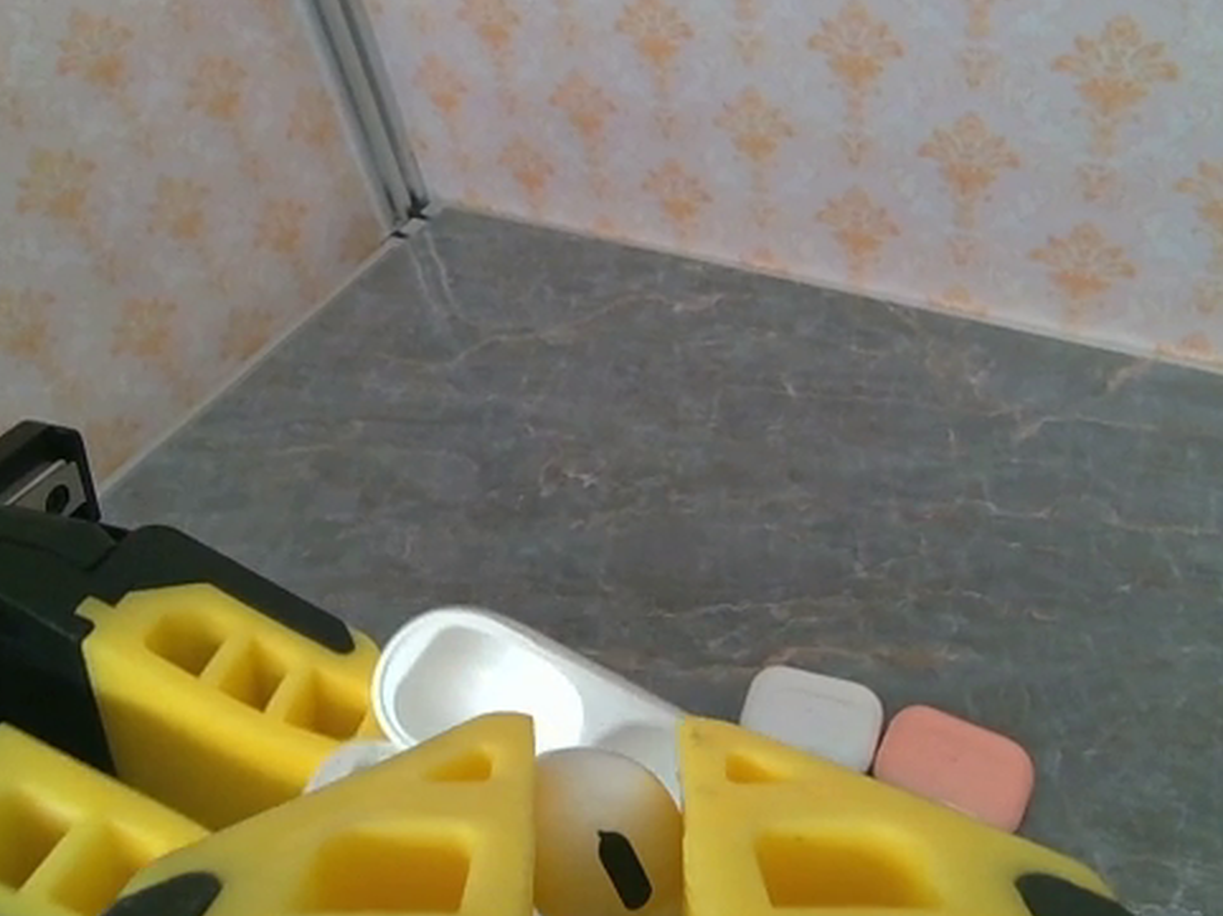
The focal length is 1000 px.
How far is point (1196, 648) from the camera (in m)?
0.442
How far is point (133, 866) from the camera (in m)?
0.122
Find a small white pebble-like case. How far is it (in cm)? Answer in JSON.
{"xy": [825, 716], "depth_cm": 42.9}
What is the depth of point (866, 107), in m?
0.610
